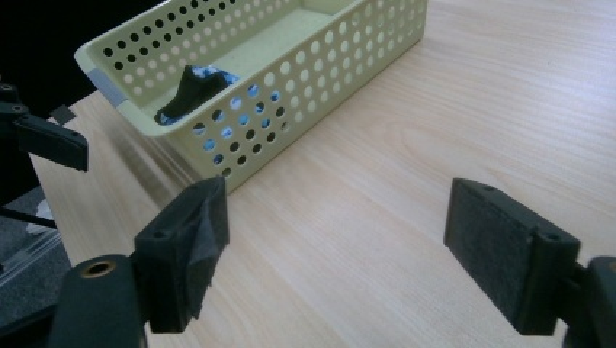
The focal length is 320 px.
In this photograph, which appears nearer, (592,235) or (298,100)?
(592,235)

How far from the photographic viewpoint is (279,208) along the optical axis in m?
0.235

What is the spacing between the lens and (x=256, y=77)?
0.207m

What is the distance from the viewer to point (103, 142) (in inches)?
13.36

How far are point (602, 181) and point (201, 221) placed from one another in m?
0.238

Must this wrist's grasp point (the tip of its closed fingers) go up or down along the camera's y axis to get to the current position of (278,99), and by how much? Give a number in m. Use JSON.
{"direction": "up", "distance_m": 0.062}

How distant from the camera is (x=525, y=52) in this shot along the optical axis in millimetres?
281

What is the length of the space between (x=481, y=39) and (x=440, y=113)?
0.371ft

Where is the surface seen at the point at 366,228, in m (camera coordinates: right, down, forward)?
(0.039, 0.036, 0.210)

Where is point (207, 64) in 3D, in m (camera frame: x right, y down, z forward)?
(-0.123, -0.135, 0.387)

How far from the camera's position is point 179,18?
34.4 centimetres

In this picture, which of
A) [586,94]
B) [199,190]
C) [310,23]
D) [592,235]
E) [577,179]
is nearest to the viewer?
[199,190]

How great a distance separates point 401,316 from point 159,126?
177mm

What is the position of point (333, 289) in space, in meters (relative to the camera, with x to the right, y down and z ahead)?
(0.016, 0.070, 0.190)

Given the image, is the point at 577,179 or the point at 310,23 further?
the point at 310,23

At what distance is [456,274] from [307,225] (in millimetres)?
98

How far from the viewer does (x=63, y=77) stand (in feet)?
2.789

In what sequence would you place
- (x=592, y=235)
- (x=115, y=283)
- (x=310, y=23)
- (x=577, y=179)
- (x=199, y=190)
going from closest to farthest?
(x=115, y=283)
(x=199, y=190)
(x=592, y=235)
(x=577, y=179)
(x=310, y=23)

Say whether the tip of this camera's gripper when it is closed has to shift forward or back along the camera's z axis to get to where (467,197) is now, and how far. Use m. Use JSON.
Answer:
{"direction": "back", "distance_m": 0.026}

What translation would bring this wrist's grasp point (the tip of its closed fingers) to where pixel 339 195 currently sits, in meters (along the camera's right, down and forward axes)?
(0.014, 0.009, 0.118)

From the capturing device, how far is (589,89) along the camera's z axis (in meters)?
0.240

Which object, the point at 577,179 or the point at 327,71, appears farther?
the point at 327,71

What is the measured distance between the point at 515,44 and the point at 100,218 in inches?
15.89

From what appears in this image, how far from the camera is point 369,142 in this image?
0.255 m

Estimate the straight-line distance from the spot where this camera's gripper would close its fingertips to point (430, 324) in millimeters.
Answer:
108

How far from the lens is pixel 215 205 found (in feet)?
0.302

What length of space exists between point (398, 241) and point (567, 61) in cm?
22.0
